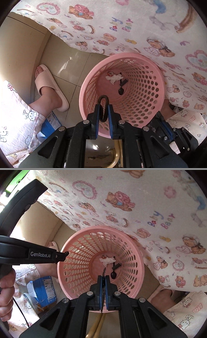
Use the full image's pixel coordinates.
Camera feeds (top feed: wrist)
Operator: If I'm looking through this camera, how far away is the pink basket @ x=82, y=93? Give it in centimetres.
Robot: 16.2
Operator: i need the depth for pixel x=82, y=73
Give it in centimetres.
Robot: 36.3
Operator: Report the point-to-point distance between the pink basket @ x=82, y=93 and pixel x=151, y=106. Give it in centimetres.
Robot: 23.0
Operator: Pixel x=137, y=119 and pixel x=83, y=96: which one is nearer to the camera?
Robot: pixel x=83, y=96
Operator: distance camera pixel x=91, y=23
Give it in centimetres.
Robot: 8.1
